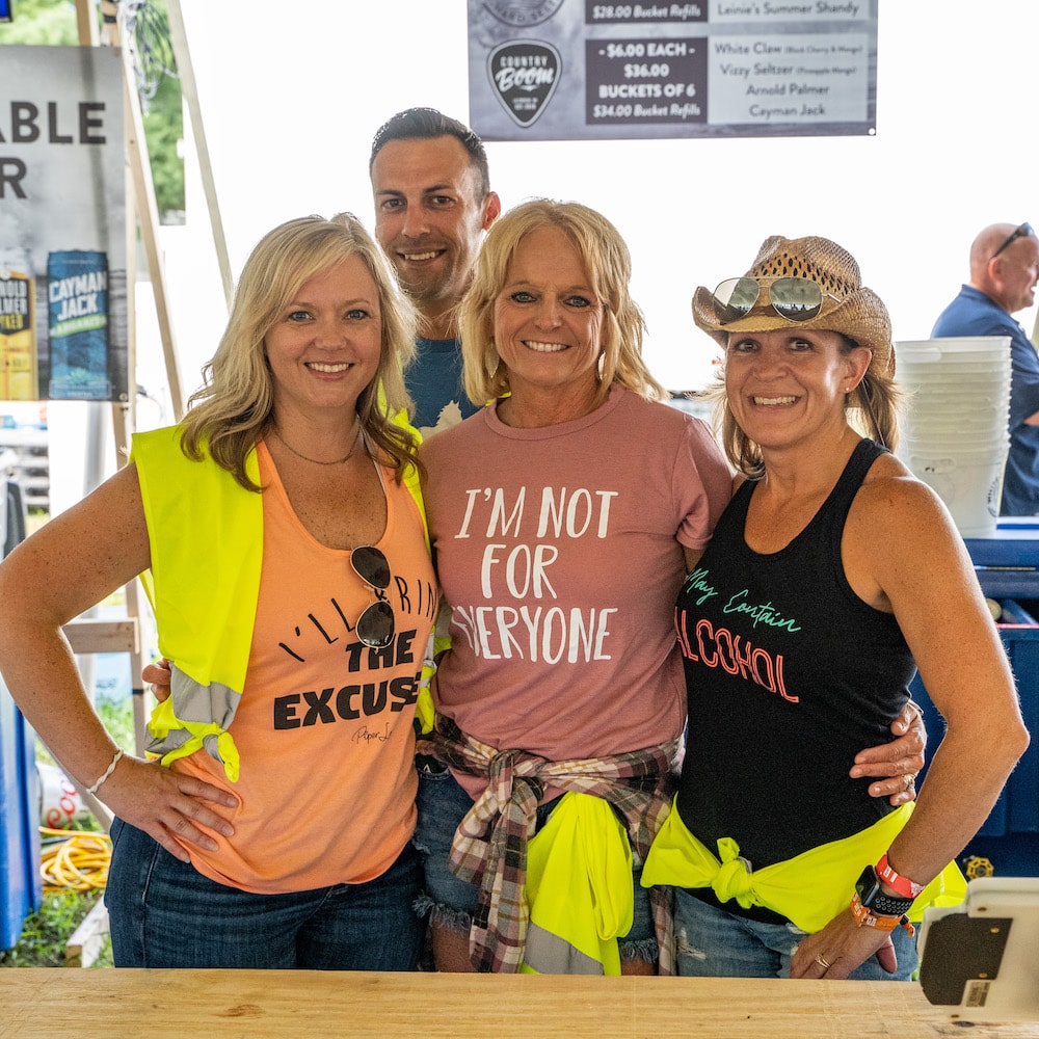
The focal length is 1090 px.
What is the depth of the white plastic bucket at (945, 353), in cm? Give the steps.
Edges: (895, 356), (1010, 348)
Physical size ≈ 27.0 cm
Size in pixels = √((1010 - 895)² + (356 - 348)²) = 115 px
Depth = focal length · physical size / size in pixels = 1090 · 27.0 / 115 = 255.9 cm
